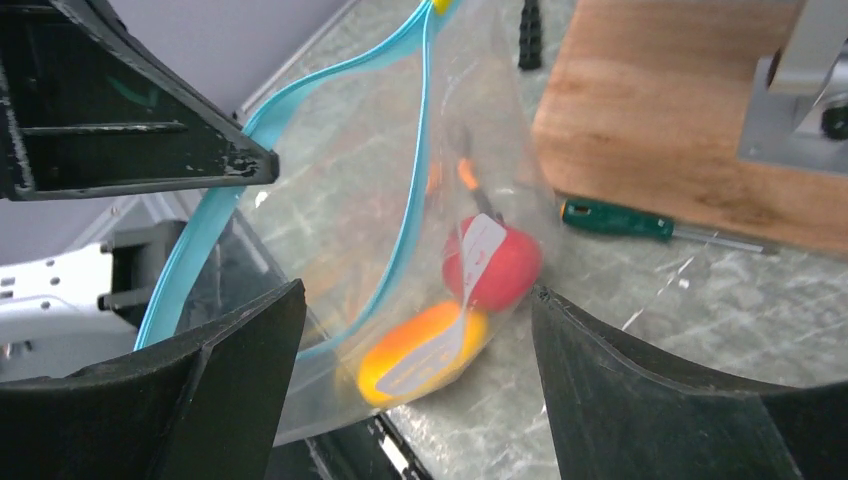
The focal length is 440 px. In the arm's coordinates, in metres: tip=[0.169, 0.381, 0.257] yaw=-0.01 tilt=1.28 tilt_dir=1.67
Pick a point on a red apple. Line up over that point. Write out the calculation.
Red apple: at (513, 269)
Where the gripper would land: (524, 366)
Gap right in the image ~ 0.006 m, after correcting for the viewing angle (in raw pixels, the point is left of the landing spot)
Gap up in the image ~ 0.065 m
Image right, in the arm's axes = (cos(yaw), sin(yaw)) = (cos(-0.01), sin(-0.01)) = (1.000, -0.010)
Image up, in the arm's axes = (-sin(yaw), cos(yaw)) = (0.010, 1.000)
Move = gap right * image right + gap up * image up = 0.006 * (1.000, -0.010) + 0.065 * (0.010, 1.000) = (0.007, 0.065) m
New position = tip + move = (0.169, 0.381) + (0.007, 0.065) = (0.176, 0.446) m
Distance to move = sqrt(0.007**2 + 0.065**2) = 0.065 m
Lined up to begin with (within 0.02 m)? 0.065 >= 0.02, so no
